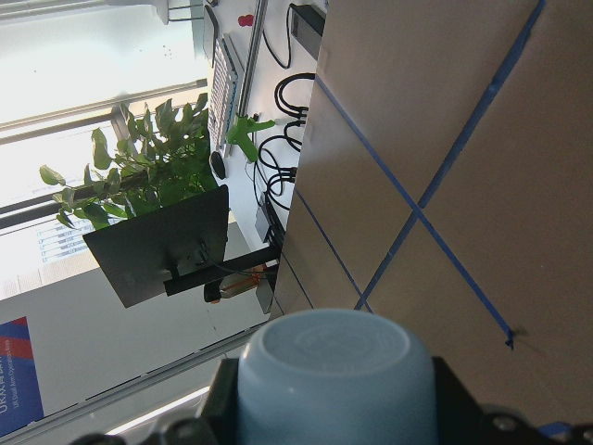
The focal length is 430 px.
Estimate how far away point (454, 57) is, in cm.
36.3
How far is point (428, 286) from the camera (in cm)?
50.5
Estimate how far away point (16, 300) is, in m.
2.417
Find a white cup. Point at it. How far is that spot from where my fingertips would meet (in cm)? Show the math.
Where the fingertips would meet: pixel (330, 377), depth: about 16.0 cm
White cup: pixel (330, 375), depth: about 10.9 cm
Forward = object depth - fingertip depth = 10.9 - 16.0 = -5.1 cm
Right of the fingertips: about -0.4 cm
Down from the fingertips: about -1.9 cm
Straight-line distance = sqrt(forward^2 + right^2 + down^2) = sqrt((-5.1)^2 + (-0.4)^2 + (-1.9)^2) = 5.5 cm
